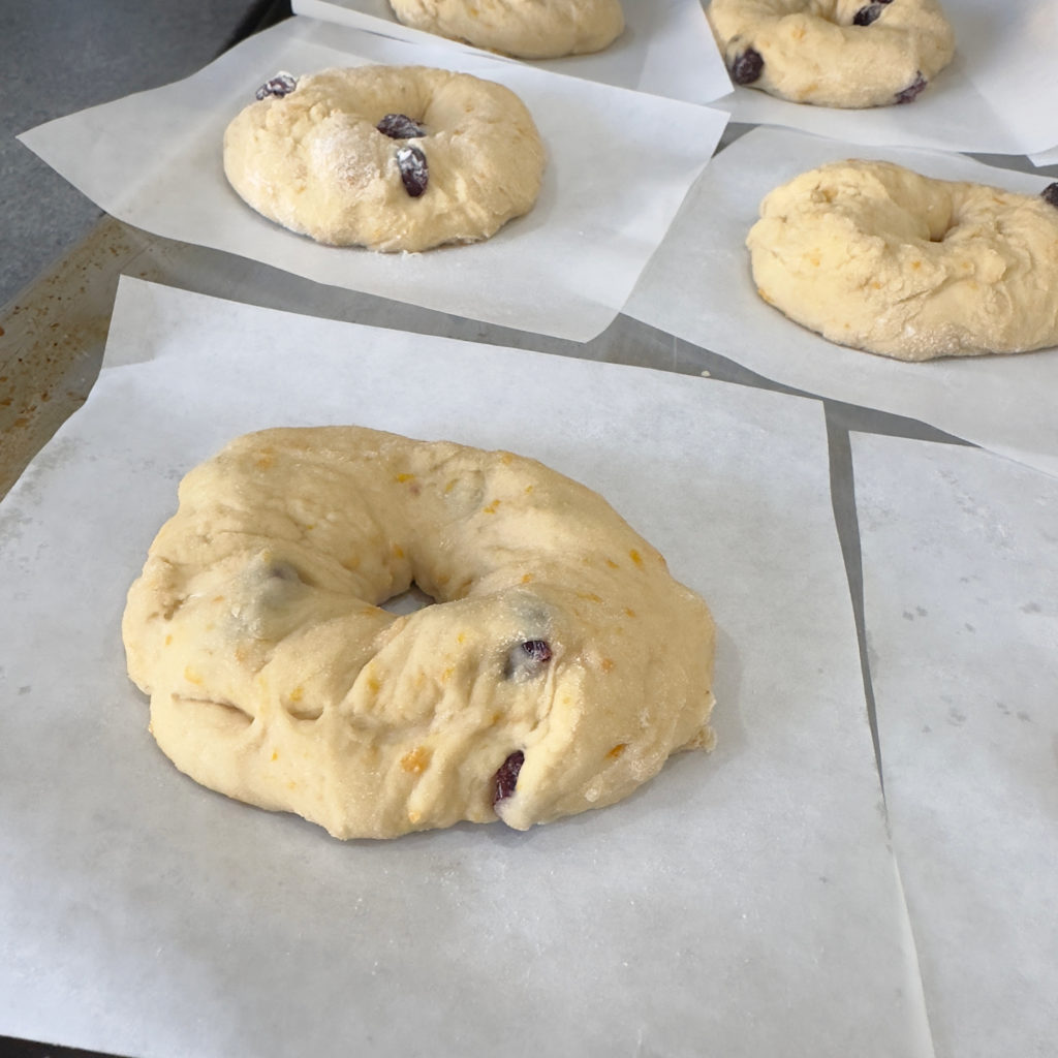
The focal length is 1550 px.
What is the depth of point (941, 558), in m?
0.32
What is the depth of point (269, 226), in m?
0.37
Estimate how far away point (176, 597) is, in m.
0.28
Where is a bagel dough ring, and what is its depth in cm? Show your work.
Location: (432, 672)
Opposite edges: (131, 596), (707, 676)
Size in pixels = sqrt((707 - 131)^2 + (676 - 596)^2) = 582 px
True size ≈ 10.0 cm
Distance from the camera = focal length * true size / size in pixels = 1550 * 10.0 / 582 = 26.6 cm
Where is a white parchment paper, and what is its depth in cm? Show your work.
Location: (481, 277)
Opposite edges: (27, 139), (672, 209)
Size in pixels = sqrt((672 - 27)^2 + (209 - 139)^2) = 649 px
True size ≈ 16.0 cm
Distance from the camera = focal length * true size / size in pixels = 1550 * 16.0 / 649 = 38.2 cm
